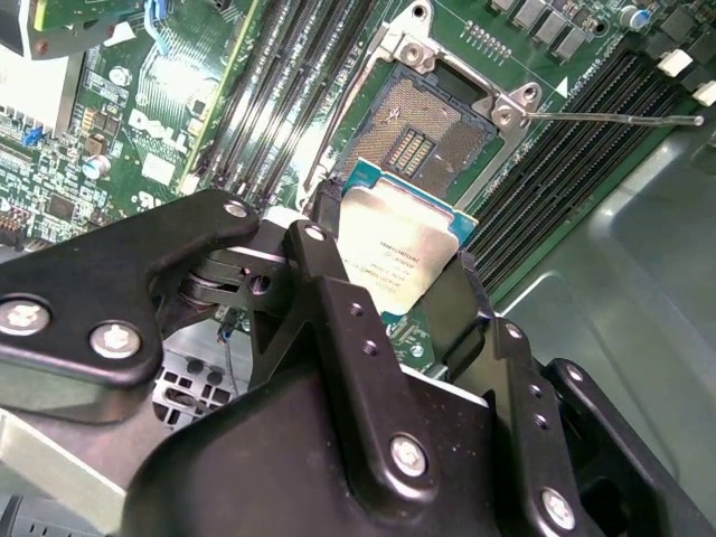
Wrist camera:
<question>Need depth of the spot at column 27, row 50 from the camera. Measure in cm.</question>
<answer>11.7 cm, roughly.</answer>
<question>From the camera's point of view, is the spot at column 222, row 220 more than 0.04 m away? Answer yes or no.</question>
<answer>Yes.</answer>
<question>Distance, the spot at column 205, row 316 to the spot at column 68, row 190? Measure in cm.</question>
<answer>It comes to 15.8 cm.</answer>
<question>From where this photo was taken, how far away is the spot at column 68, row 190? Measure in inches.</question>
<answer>That's 8.3 in.</answer>
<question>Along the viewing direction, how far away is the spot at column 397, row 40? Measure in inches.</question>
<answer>6.7 in or so.</answer>
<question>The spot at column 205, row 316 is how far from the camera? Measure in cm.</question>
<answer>I'd say 10.3 cm.</answer>
